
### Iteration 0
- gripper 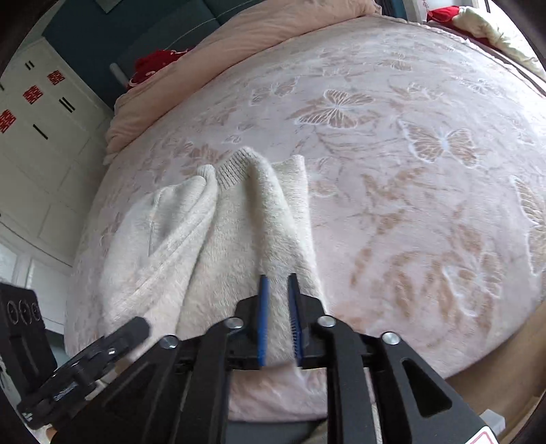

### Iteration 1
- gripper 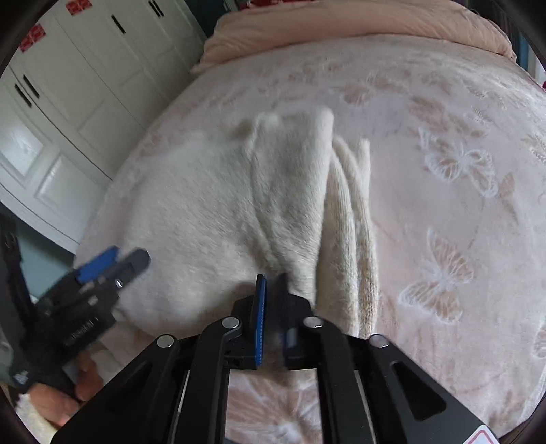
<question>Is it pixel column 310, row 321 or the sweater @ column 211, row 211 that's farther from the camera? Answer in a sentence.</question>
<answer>In this photo, of pixel column 310, row 321 and the sweater @ column 211, row 211, the more distant one is the sweater @ column 211, row 211.</answer>
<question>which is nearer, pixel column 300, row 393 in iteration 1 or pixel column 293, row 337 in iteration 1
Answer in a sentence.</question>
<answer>Of pixel column 300, row 393 in iteration 1 and pixel column 293, row 337 in iteration 1, the one in front from the camera's view is pixel column 293, row 337 in iteration 1.</answer>
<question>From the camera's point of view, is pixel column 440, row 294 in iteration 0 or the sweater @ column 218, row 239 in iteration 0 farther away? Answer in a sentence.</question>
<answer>Between pixel column 440, row 294 in iteration 0 and the sweater @ column 218, row 239 in iteration 0, the one that lies farther from the camera is the sweater @ column 218, row 239 in iteration 0.</answer>
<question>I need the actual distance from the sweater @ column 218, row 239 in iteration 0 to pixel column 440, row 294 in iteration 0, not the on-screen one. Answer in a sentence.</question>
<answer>The sweater @ column 218, row 239 in iteration 0 and pixel column 440, row 294 in iteration 0 are 0.207m apart.</answer>
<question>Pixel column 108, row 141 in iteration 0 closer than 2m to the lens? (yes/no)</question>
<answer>yes</answer>
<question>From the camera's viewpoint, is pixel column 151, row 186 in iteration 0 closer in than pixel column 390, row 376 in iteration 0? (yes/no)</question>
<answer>no</answer>
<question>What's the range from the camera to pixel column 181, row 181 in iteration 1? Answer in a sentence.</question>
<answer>Pixel column 181, row 181 in iteration 1 is at a depth of 0.186m.</answer>
